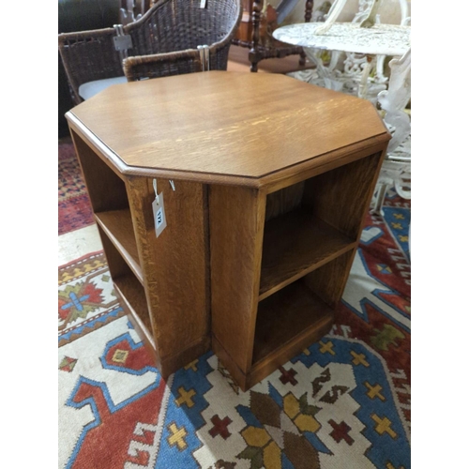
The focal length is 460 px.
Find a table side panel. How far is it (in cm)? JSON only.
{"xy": [235, 266], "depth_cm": 98.3}
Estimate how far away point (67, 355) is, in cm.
126.2
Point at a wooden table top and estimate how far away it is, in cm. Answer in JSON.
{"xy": [224, 125], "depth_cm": 97.4}
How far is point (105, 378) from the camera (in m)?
1.204
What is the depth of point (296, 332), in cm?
122.3
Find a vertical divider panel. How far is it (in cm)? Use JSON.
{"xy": [174, 267], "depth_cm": 102.3}
